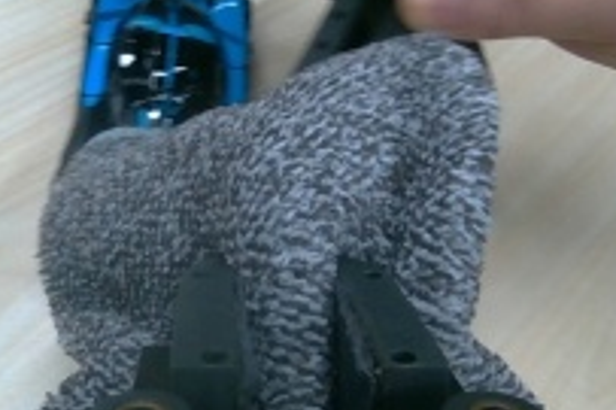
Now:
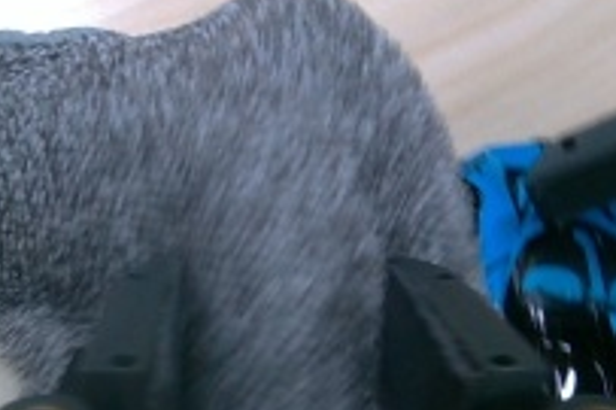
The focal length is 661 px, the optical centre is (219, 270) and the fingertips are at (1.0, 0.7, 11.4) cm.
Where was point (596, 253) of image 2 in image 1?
[176, 11]
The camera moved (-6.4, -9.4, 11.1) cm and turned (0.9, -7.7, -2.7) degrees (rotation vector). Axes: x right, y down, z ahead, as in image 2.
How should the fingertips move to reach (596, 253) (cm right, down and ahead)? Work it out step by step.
Same point in image 1: (176, 11)
Lens distortion: small
Without the rotation = (176, 11) rotated by (-0.9, 7.7, 2.7) degrees = (277, 23)
Shift in x = 277 - 596 = -319 px
Pixels from centre = 277 - 219 = 58 px
Depth = (focal length * move right - pixels from centre * move ahead) / shift = (661 * (-6.4) - 58 * 11.1) / (-319) = (-4230.4 - 643.8) / (-319) = -4874.2 / (-319) = 15.3 cm
Right of the camera = (x - centre x) * depth / focal length = (596 - 219) * 15.3 / 661 = 8.7 cm
Down from the camera = (y - centre y) * depth / focal length = (253 - 270) * 15.3 / 661 = -0.4 cm
Offset = (right, down, depth) - fingertips = (8.7, -0.4, 15.3) - (1.0, 0.7, 11.4) = (7.7, -1.1, 3.9) cm
Would closing now pinch that exact spot? no
